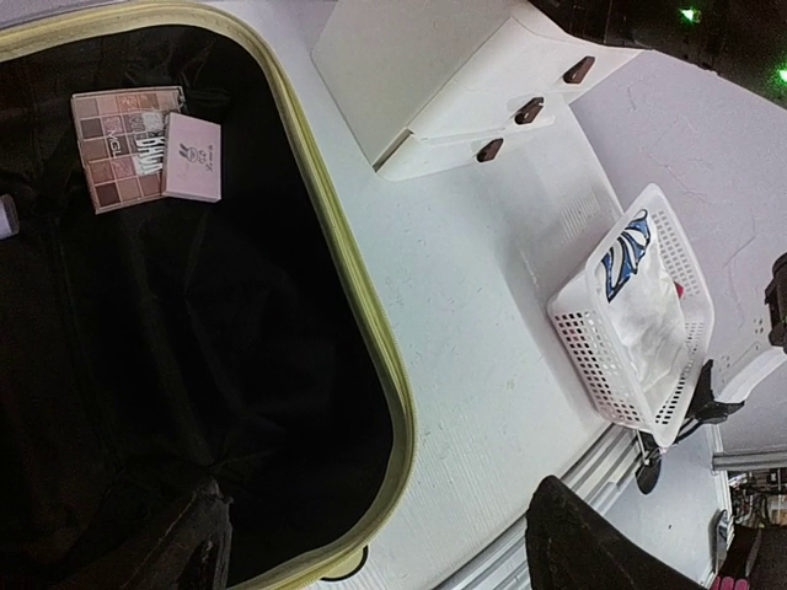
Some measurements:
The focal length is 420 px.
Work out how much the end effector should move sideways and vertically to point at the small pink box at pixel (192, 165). left: 156mm and up: 46mm
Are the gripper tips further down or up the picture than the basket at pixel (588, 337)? down
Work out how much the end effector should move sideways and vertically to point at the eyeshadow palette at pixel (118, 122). left: 212mm and up: 91mm
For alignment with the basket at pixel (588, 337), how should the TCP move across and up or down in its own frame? right: 239mm and down: 155mm
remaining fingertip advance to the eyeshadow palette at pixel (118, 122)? around 243mm
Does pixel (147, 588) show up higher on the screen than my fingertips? no
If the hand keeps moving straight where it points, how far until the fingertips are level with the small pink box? around 264mm
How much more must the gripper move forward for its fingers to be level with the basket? around 318mm
